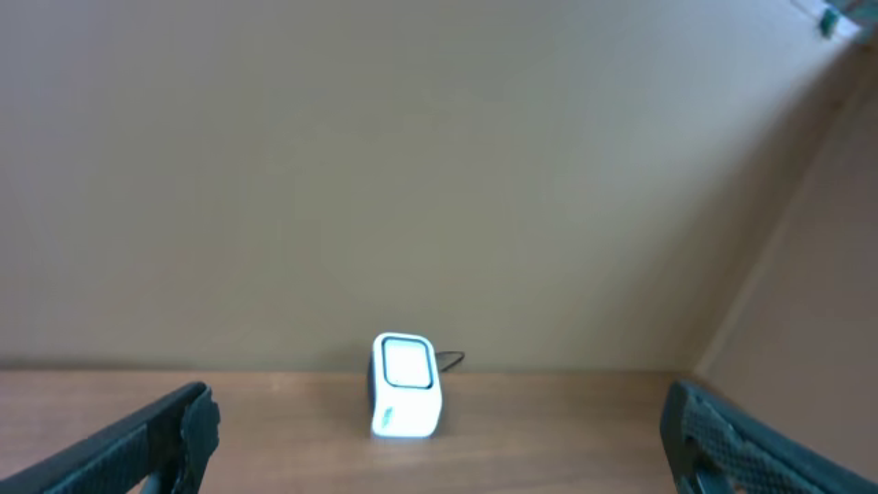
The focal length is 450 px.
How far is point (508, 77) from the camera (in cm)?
57.7
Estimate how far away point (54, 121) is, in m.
0.440
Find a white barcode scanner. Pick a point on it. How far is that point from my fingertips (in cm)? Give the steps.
Where the fingertips would meet: pixel (435, 405), depth ≈ 9.5 cm
White barcode scanner: pixel (404, 372), depth ≈ 59.9 cm
Forward = object depth - fingertip depth = 59.9 - 9.5 = 50.4 cm
Right of the fingertips ≈ -4.8 cm
Down from the fingertips ≈ 13.4 cm
Total distance = √(forward² + right² + down²) = √(50.4² + (-4.8)² + 13.4²) = 52.4 cm
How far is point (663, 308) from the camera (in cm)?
88.9
